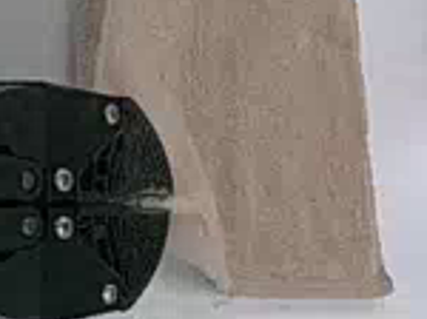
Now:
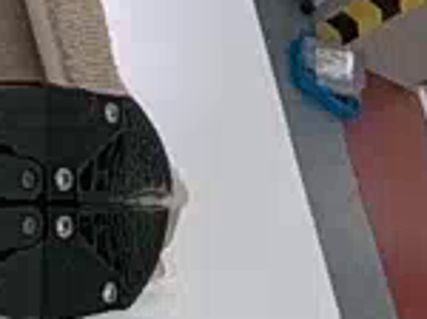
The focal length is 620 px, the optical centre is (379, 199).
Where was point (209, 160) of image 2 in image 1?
[415, 200]
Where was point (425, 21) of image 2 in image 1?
out of view
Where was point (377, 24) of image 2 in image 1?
out of view
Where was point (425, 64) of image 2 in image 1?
out of view
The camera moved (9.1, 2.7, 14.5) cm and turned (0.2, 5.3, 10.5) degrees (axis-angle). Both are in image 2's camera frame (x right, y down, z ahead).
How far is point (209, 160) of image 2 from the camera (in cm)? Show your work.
Same point in image 1: (415, 200)
Lens distortion: small
With the camera's turn undone = (415, 200) rotated by (-0.2, -5.3, -10.5) degrees = (358, 201)
Shift in x = 358 − 209 = 149 px
Pixels from centre = 358 − 379 = -21 px
Depth = (focal length × move right − pixels from centre × move ahead) / shift = (620 × 9.1 − (-21) × 14.5) / 149 = (5642 − (-304.5)) / 149 = 5946.5 / 149 = 39.9 cm
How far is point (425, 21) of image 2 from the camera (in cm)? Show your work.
Same point in image 1: out of view, so can't triangulate
Depth by eye ≈ 239.8 cm
